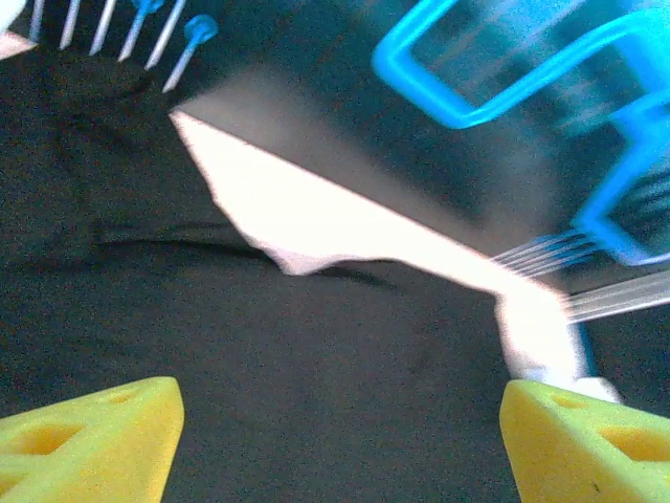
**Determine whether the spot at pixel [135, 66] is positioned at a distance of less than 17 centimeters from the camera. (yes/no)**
No.

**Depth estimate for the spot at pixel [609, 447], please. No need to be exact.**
The distance between the lens and the spot at pixel [609, 447] is 6 centimeters.

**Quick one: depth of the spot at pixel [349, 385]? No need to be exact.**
The spot at pixel [349, 385] is at a depth of 36 centimeters.

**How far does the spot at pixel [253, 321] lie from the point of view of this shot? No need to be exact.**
The range from the camera to the spot at pixel [253, 321] is 32 centimeters.

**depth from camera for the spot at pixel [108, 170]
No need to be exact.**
Measured from the camera, the spot at pixel [108, 170] is 29 centimeters away.

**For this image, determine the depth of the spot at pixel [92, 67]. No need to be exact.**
In camera coordinates, the spot at pixel [92, 67] has a depth of 30 centimeters.

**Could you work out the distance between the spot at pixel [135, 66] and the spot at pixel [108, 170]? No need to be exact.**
Straight-line distance, the spot at pixel [135, 66] to the spot at pixel [108, 170]: 9 centimeters.

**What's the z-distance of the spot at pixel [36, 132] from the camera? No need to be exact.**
The distance between the lens and the spot at pixel [36, 132] is 27 centimeters.

